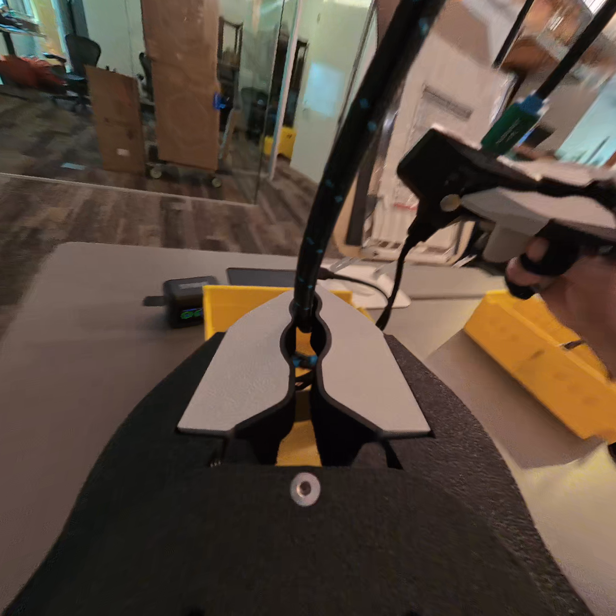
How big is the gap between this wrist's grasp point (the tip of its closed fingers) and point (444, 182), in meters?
0.15

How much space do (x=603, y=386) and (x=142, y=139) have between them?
11.123 ft

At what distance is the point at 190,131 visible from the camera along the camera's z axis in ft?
7.95

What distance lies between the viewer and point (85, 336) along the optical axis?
32.9 centimetres

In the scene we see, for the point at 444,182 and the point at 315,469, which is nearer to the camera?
the point at 315,469

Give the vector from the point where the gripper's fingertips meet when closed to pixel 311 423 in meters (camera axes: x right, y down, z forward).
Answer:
(0.005, 0.150, 0.173)

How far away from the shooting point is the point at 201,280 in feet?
1.25

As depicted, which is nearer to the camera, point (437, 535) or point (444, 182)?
point (437, 535)

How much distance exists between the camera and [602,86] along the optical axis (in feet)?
15.74

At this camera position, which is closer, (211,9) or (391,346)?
(391,346)

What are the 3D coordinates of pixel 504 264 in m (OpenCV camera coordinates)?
(1.065, -0.238, 1.403)

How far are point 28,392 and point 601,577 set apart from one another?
0.64 metres

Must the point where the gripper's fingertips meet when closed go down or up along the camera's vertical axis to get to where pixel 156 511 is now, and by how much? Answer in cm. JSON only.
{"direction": "down", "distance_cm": 4.5}

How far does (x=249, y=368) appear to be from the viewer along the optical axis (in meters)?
0.08

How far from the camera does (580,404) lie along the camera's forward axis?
0.43m

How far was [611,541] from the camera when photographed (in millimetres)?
317

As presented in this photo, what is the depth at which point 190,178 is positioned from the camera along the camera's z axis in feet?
9.58

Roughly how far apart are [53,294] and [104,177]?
2.75 metres

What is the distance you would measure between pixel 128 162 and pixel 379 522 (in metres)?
3.38

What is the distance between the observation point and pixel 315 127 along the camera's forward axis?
4.12 meters

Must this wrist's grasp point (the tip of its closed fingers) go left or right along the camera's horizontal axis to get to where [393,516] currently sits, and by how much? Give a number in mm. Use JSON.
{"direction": "right", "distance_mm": 17}

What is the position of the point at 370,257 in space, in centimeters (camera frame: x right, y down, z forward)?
(10.7, -8.7, 44.4)

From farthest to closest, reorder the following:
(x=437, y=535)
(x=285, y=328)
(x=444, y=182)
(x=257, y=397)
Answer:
1. (x=444, y=182)
2. (x=285, y=328)
3. (x=257, y=397)
4. (x=437, y=535)

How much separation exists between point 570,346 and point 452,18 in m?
0.63

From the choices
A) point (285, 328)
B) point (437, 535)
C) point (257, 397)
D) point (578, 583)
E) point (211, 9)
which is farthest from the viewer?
point (211, 9)

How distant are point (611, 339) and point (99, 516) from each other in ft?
1.10

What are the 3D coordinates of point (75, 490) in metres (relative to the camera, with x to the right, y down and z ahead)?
(-0.198, 0.155, 0.220)
